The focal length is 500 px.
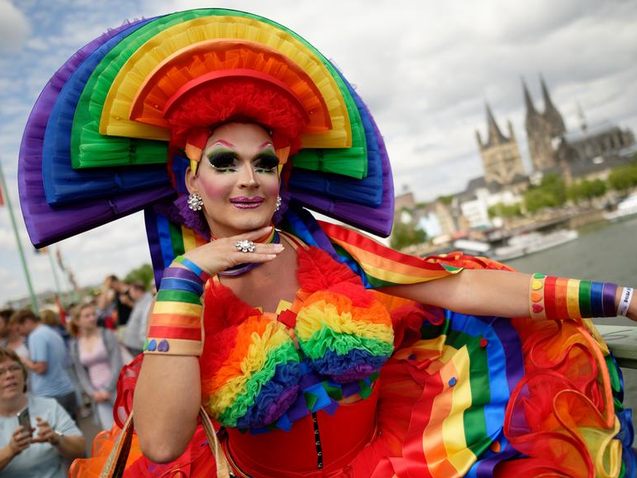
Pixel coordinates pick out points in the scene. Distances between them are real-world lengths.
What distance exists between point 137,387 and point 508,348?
1117 mm

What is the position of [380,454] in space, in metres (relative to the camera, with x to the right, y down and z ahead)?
(0.20, 0.70, 1.64)

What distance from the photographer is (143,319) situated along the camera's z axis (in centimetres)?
519

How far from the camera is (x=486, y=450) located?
1.43m

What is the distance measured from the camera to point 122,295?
23.8 ft

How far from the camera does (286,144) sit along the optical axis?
5.77 ft

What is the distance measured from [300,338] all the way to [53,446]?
7.65ft

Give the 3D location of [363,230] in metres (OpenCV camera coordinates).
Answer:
(0.19, -0.04, 2.05)

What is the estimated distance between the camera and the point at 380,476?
4.88 feet

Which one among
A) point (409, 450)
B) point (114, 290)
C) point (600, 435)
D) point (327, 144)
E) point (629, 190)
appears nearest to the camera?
point (600, 435)

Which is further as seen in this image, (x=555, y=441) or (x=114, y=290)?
(x=114, y=290)

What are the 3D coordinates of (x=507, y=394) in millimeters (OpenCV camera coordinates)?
(583, 481, 1521)

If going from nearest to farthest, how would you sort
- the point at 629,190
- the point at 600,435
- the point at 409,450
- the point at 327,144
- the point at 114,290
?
the point at 600,435 < the point at 409,450 < the point at 327,144 < the point at 114,290 < the point at 629,190

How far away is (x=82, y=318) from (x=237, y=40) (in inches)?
175

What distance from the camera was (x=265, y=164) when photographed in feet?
5.43

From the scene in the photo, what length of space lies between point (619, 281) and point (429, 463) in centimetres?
2207

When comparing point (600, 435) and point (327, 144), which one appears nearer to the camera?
point (600, 435)

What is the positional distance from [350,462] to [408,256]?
2.29 feet

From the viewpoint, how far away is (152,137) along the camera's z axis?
173cm

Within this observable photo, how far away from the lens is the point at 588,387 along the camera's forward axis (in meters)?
1.35

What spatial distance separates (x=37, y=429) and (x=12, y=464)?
0.23 m

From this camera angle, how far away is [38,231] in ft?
5.53

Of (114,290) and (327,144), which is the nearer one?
(327,144)
